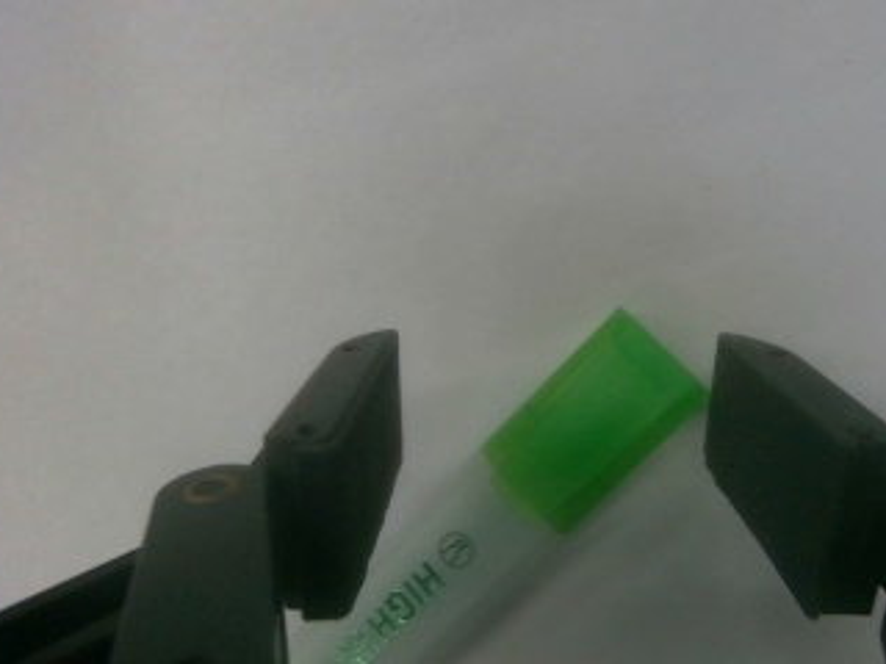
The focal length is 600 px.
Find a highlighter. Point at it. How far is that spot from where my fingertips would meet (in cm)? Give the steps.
Where the fingertips would meet: at (547, 366), depth ≈ 11.2 cm
Highlighter: at (621, 394), depth ≈ 12.5 cm
Ahead = object depth - fingertip depth = 12.5 - 11.2 = 1.3 cm
Right of the fingertips ≈ 1.6 cm
Down from the fingertips ≈ 0.6 cm
Total distance = √(ahead² + right² + down²) = √(1.3² + 1.6² + 0.6²) = 2.1 cm
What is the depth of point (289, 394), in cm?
15.2
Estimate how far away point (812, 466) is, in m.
0.073
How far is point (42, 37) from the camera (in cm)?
16.7
